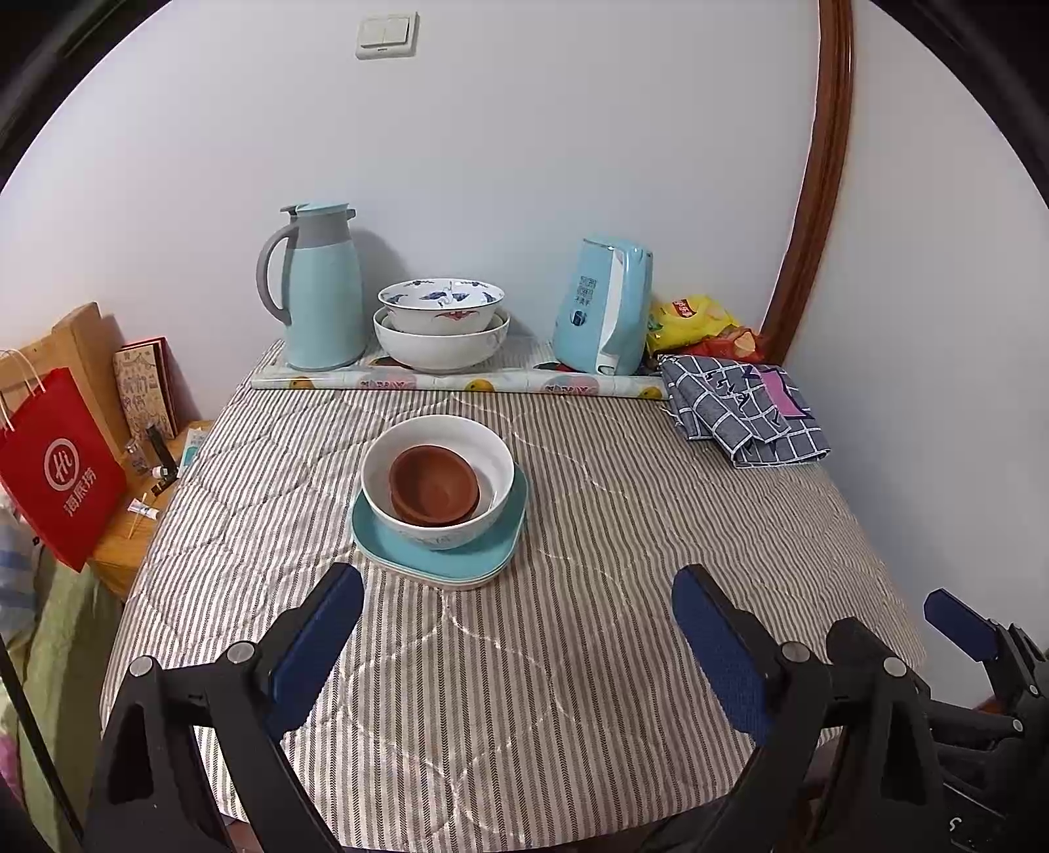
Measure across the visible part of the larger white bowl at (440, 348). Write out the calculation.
Physical span: about 16.9 cm
Edges: (377, 340), (504, 340)
Apparent span = 504 - 377 = 127 px
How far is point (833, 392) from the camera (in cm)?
59.3
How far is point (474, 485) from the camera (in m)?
0.324
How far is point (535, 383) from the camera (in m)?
0.533
